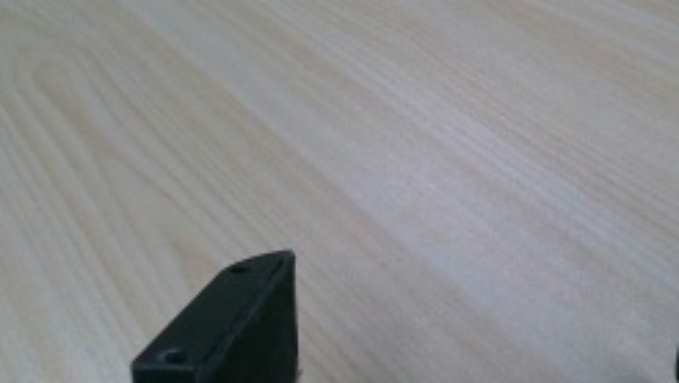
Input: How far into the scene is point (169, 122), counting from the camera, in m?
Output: 0.191 m
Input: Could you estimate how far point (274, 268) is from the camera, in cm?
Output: 9.1 cm
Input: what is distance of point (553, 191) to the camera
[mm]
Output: 138 mm
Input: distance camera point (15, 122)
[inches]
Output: 8.3 in
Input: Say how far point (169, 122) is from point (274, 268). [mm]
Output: 112 mm
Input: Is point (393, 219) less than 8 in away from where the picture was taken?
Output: yes
